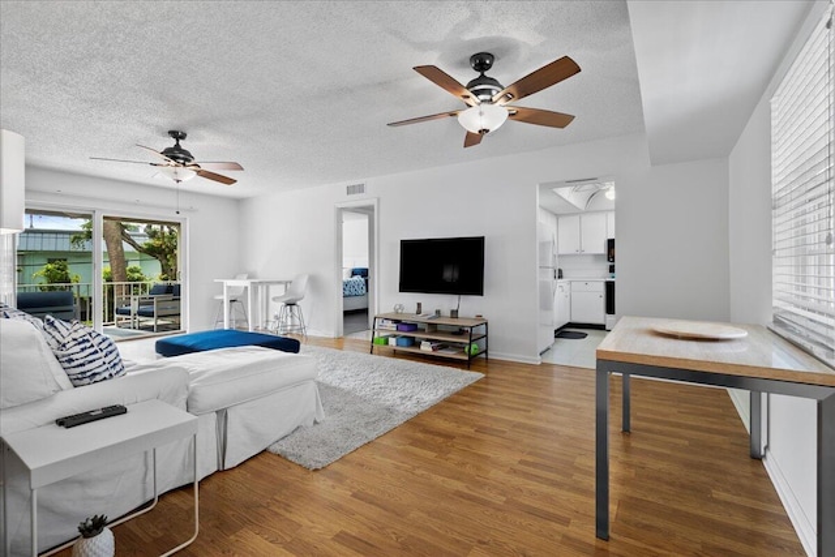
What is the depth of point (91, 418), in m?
1.48
